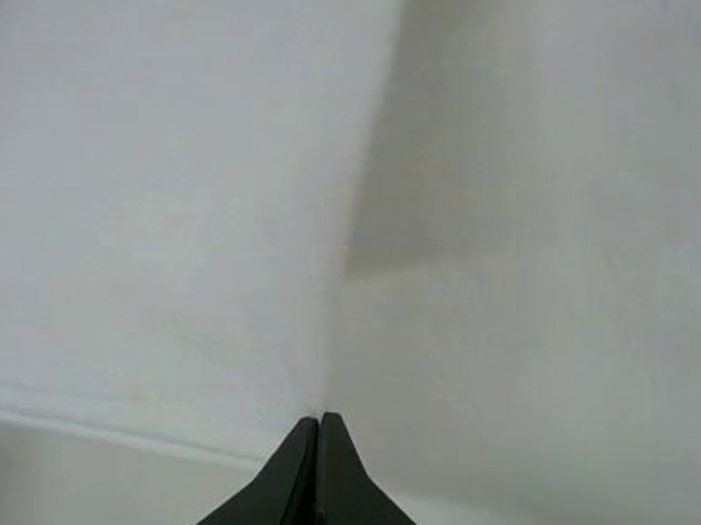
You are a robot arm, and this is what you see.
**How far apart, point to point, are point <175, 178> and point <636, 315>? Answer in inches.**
Looks like 7.9 in.

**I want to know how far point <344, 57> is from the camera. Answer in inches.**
It's about 12.8 in away.

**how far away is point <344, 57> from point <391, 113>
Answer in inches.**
1.3 in or so.

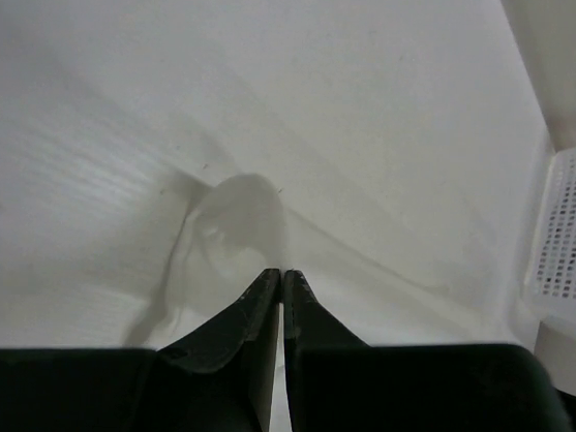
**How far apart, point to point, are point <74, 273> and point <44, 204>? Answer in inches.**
Looks like 1.3 in.

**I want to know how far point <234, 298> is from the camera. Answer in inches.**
It's about 9.5 in away.

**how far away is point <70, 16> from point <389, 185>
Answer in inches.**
9.9 in or so.

